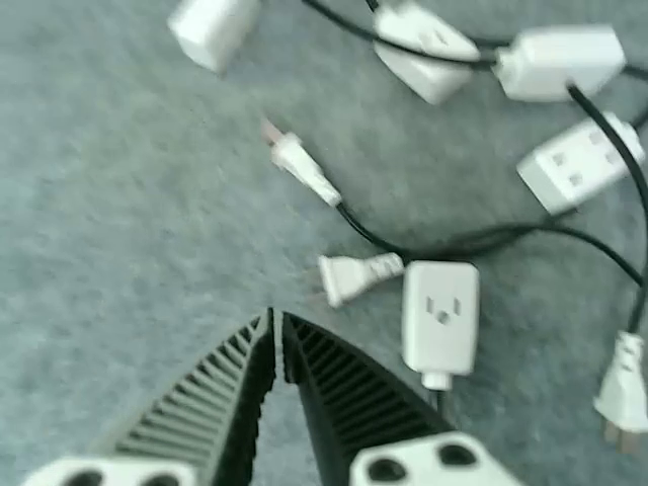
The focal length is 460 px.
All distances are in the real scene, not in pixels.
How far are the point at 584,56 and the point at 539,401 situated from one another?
145mm

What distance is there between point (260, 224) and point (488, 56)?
0.121 meters

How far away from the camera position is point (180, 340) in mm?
208

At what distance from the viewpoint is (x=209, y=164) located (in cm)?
20.6

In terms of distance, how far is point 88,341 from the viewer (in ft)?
0.691

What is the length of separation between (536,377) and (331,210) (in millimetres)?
117

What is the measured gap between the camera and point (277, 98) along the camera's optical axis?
8.06 inches

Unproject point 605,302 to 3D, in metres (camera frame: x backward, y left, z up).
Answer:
(-0.202, -0.128, -0.028)

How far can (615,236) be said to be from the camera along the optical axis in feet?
0.653

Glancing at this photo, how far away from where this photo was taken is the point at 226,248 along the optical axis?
20.7cm

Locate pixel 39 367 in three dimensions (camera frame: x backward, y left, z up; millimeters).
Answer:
(-212, 126, -58)

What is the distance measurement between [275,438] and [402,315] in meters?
0.079

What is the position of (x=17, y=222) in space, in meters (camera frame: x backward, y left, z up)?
(-0.210, 0.135, 0.008)

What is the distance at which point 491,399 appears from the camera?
206 mm

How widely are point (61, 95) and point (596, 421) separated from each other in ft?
0.920

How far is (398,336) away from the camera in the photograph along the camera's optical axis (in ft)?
0.674

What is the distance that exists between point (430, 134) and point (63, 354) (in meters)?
0.193

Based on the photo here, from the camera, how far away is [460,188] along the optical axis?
203 mm
